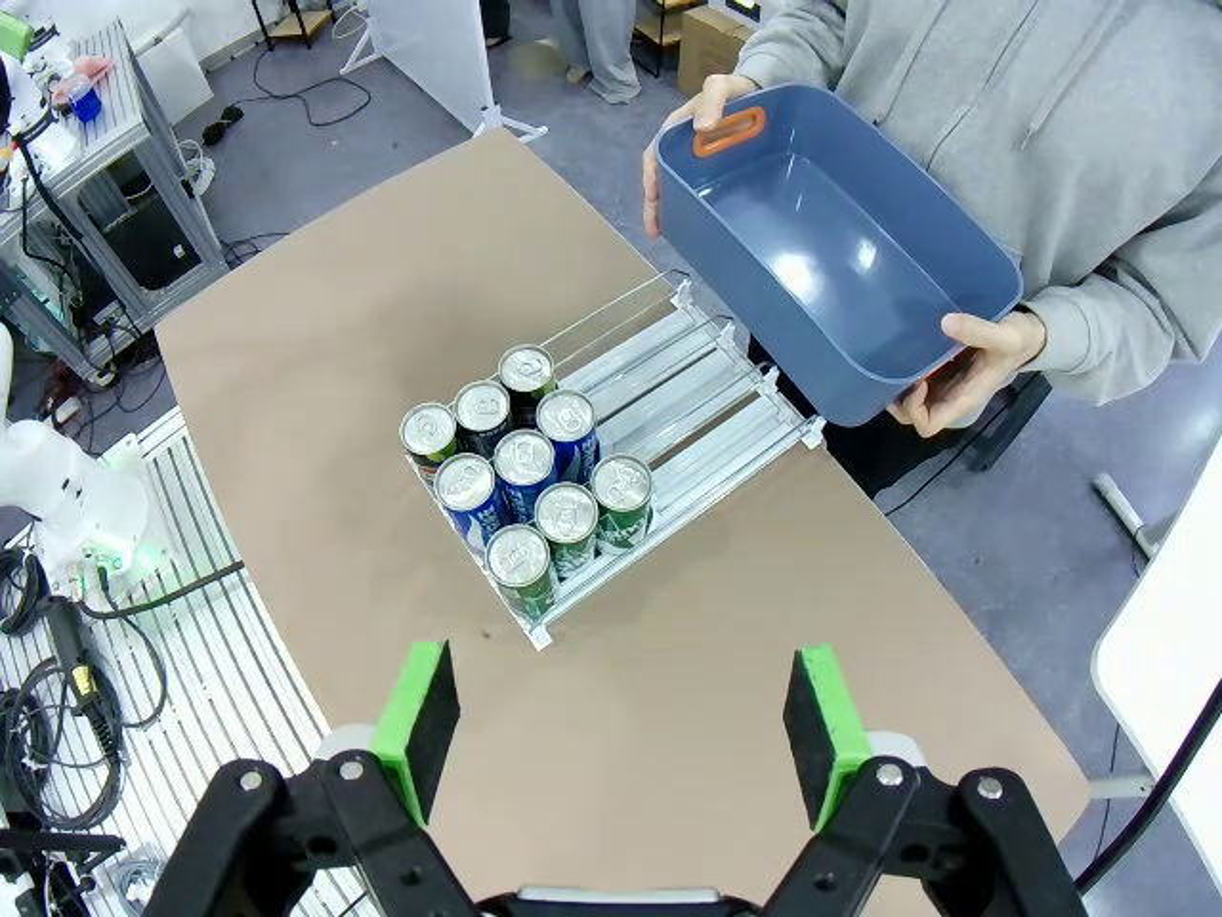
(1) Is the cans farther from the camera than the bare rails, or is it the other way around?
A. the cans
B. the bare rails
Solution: B
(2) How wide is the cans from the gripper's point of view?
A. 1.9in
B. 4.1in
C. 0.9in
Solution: A
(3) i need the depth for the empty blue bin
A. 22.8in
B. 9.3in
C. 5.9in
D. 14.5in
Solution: A
